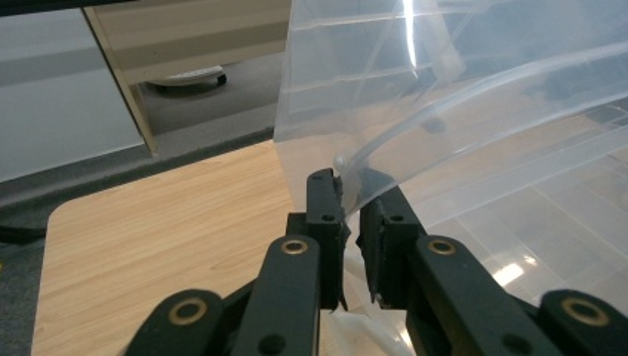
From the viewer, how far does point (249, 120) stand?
1601 millimetres

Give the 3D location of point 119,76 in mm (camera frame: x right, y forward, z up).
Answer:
(-722, 1179, 376)

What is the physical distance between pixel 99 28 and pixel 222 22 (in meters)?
0.42

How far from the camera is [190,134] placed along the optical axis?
5.018 ft

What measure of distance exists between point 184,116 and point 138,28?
55.7 centimetres

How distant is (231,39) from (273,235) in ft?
3.82

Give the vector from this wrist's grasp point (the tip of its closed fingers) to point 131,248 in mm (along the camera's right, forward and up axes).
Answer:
(-213, 240, -70)

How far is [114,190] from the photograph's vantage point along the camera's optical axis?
1.376 feet

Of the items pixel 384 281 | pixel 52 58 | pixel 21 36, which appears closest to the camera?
pixel 384 281

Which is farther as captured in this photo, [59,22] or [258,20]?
[258,20]

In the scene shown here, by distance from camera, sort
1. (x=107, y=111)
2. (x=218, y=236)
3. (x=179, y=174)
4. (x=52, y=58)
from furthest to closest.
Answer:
1. (x=107, y=111)
2. (x=52, y=58)
3. (x=179, y=174)
4. (x=218, y=236)

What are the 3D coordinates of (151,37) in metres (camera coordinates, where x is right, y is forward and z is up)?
(-0.592, 1.160, 0.510)

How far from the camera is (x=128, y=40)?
1129 mm

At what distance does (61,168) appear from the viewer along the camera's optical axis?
1.27 metres

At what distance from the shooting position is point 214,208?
0.40m

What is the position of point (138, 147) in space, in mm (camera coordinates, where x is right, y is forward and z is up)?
(-759, 1378, 132)

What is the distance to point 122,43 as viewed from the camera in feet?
3.69

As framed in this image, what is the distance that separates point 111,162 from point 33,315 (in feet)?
2.13

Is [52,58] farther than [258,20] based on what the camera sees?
No

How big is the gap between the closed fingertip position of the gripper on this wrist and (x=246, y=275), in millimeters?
248

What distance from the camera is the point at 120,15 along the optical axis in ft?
3.52

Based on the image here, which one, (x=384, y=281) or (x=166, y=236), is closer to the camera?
(x=384, y=281)

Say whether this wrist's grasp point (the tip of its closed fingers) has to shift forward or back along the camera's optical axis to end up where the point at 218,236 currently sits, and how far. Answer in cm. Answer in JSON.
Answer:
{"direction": "forward", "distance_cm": 25.2}

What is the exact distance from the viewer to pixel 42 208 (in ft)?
3.92

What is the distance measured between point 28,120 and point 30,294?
0.60 metres

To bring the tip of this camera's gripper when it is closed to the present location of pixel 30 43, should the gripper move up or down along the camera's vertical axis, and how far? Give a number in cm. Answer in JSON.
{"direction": "up", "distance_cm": 42.8}

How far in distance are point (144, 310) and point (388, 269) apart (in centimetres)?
30.6
